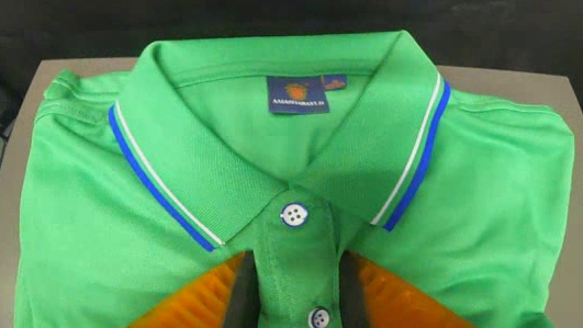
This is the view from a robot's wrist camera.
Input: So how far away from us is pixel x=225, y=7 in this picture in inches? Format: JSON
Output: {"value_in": 20.5}
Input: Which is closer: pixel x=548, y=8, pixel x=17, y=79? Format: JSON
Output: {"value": "pixel x=548, y=8"}
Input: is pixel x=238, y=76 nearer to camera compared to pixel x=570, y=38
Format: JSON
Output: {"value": true}
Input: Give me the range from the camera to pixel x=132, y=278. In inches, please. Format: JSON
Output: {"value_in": 5.2}
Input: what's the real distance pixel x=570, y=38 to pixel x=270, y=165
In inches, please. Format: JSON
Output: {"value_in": 30.0}
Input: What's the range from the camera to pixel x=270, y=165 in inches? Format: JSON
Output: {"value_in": 5.7}
